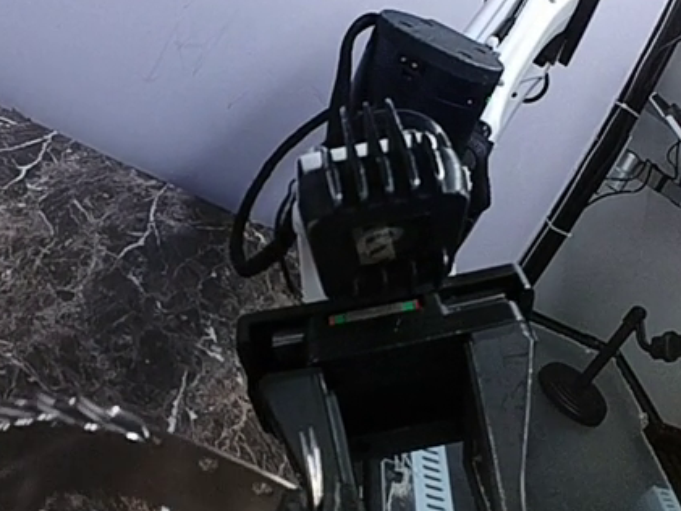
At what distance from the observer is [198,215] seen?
0.660 m

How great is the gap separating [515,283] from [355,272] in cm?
5.6

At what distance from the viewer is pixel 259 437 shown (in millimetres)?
416

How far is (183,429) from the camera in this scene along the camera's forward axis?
0.385 m

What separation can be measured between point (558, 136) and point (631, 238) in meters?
0.367

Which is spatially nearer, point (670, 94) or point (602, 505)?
point (602, 505)

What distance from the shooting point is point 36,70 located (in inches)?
27.75

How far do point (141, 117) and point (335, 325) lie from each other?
0.662 meters

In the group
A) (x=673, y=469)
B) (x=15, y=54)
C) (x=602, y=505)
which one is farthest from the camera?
(x=15, y=54)

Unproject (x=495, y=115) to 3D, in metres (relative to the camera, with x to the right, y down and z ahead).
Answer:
(0.095, -0.084, 0.321)

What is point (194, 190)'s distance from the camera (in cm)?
78.4

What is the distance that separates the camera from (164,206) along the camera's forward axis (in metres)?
0.640

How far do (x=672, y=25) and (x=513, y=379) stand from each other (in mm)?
718

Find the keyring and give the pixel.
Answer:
[112,463]

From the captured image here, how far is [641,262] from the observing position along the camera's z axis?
0.995m

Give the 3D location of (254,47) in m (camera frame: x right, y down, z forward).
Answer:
(-0.112, -0.274, 0.691)

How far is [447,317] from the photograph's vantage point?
17.5 cm

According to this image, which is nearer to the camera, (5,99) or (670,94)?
(5,99)
